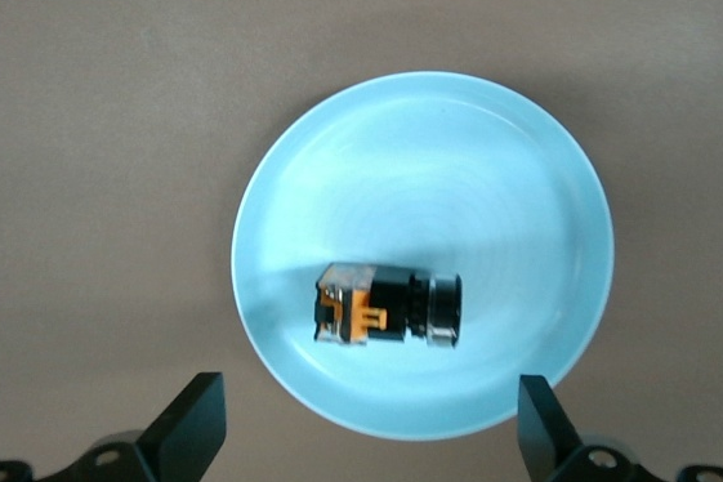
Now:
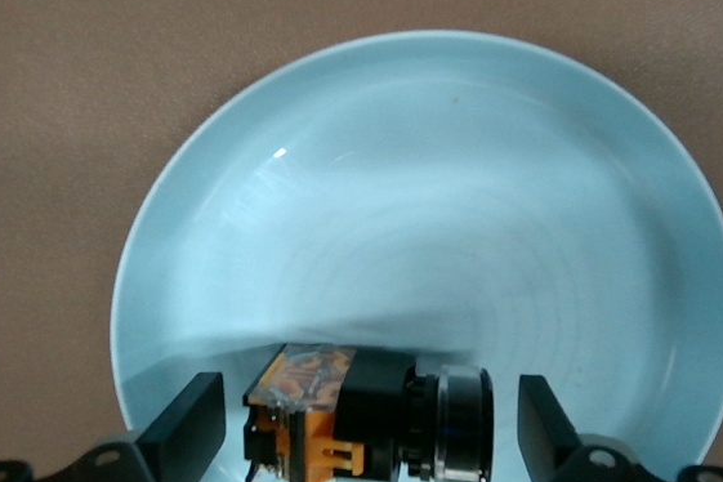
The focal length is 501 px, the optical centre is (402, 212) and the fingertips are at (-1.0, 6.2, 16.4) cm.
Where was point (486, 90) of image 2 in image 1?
[462, 105]
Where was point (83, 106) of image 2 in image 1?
[211, 108]
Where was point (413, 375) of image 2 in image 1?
[413, 278]
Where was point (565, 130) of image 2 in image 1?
[509, 131]
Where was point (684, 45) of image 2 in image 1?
[585, 80]
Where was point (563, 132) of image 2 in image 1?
[509, 132]
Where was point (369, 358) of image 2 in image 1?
[386, 269]
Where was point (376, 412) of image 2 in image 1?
[393, 293]
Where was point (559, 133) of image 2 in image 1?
[506, 132]
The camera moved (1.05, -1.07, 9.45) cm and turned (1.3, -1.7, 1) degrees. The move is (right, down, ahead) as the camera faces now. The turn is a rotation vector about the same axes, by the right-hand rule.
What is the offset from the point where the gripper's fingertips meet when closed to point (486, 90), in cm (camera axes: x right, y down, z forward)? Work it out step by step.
Match in image 1: (462, 105)
Lens distortion: small
Corrected for the turn = (462, 105) rotated by (-1.3, 1.7, -1) degrees = (475, 115)
Parallax in y = 115 − 90 = 25 px
Pixels from centre = 115 − 212 = -97 px
Depth = (focal length × move down − pixels from centre × move ahead) / parallax = (501 × (-1.07) − (-97) × 9.45) / 25 = (-536.07 − (-916.65)) / 25 = 380.58 / 25 = 15.2 cm
Right of the camera = (x − centre x) × depth / focal length = (486 − 402) × 15.2 / 501 = 2.5 cm
Down from the camera = (y − centre y) × depth / focal length = (90 − 212) × 15.2 / 501 = -3.7 cm
Offset = (right, down, depth) − fingertips = (2.5, -3.7, 15.2) − (-1.0, 6.2, 16.4) = (3.5, -9.9, -1.2) cm
If I closed now, would that point be between the fingertips? no
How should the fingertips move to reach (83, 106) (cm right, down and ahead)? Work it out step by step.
Match in image 1: (211, 108)
Lens distortion: small
Corrected for the turn = (211, 108) rotated by (-1.3, 1.7, -1) degrees = (227, 124)
Parallax in x = 227 − 83 = 144 px
Pixels from centre = 227 − 402 = -175 px
Depth = (focal length × move right − pixels from centre × move ahead) / parallax = (501 × 1.05 − (-175) × 9.45) / 144 = (526.05 − (-1653.75)) / 144 = 2179.8 / 144 = 15.1 cm
Right of the camera = (x − centre x) × depth / focal length = (83 − 402) × 15.1 / 501 = -9.6 cm
Down from the camera = (y − centre y) × depth / focal length = (106 − 212) × 15.1 / 501 = -3.2 cm
Offset = (right, down, depth) − fingertips = (-9.6, -3.2, 15.1) − (-1.0, 6.2, 16.4) = (-8.6, -9.4, -1.3) cm
If I closed now, would that point be between the fingertips? no
